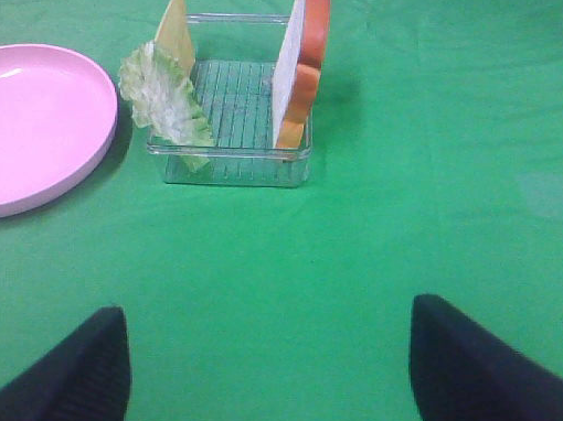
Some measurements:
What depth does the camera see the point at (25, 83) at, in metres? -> Approximately 0.529 metres.
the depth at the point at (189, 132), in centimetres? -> Approximately 45.8 centimetres.
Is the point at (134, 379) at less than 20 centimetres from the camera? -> No.
